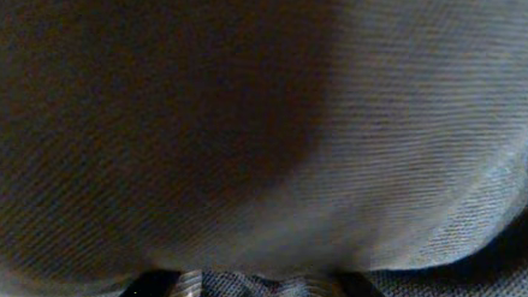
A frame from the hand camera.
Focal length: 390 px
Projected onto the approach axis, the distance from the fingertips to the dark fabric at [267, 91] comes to 0.2 inches.
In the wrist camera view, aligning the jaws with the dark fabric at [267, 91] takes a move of 0.1 inches right and 1.6 inches up.
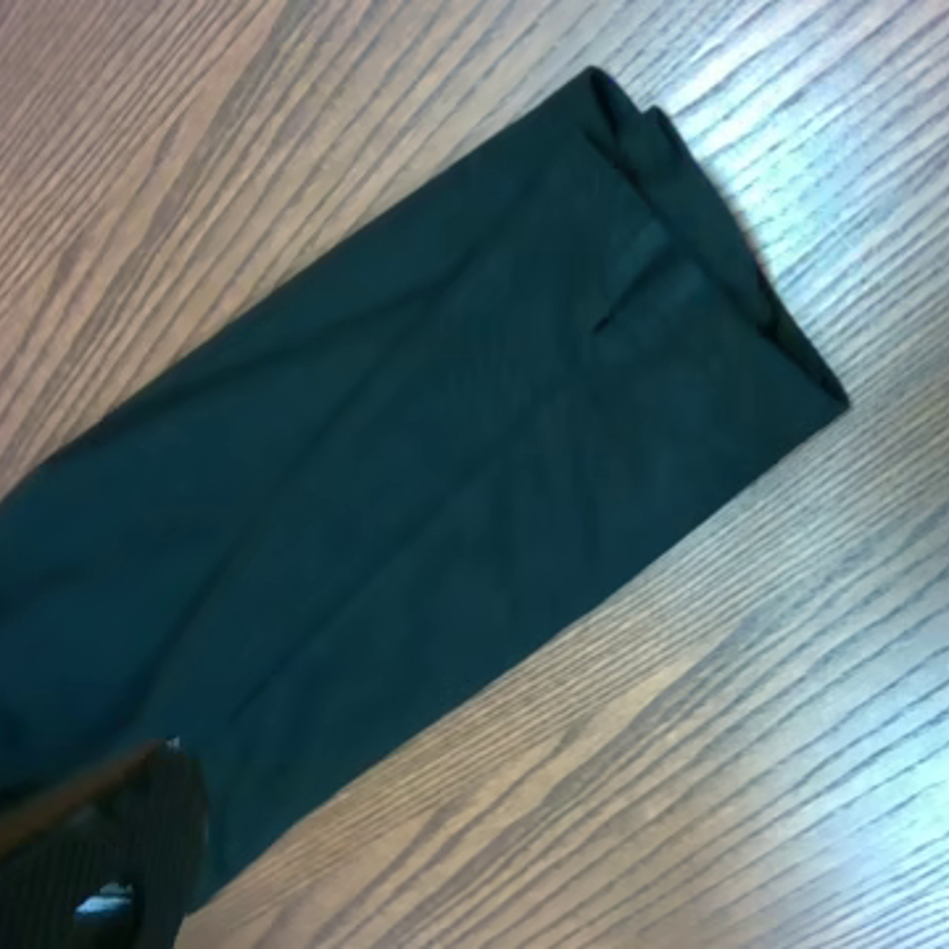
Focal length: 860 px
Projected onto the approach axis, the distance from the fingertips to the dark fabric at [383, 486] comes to 8.8 inches.
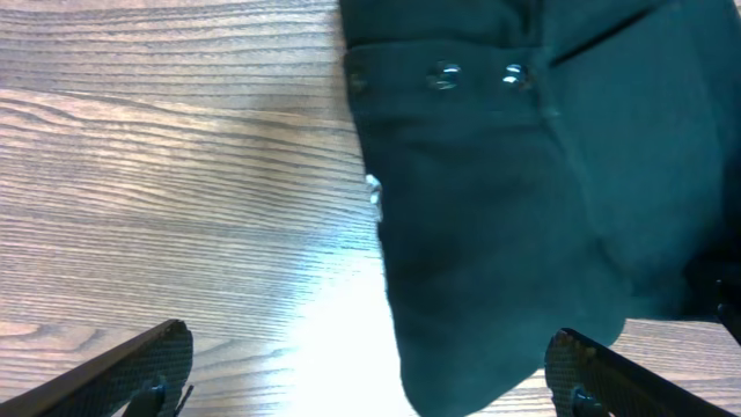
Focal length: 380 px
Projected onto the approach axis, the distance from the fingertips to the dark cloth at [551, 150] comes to 5.6 inches.
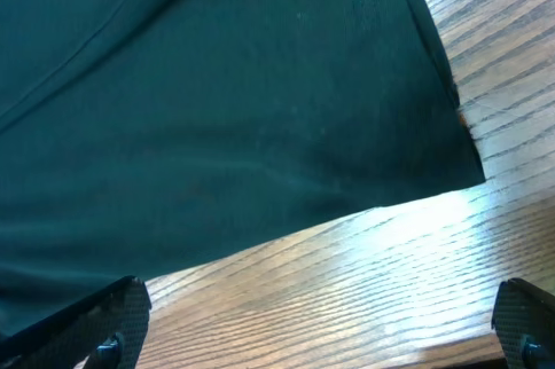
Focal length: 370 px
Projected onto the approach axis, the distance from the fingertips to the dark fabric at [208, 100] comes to 5.2 inches.
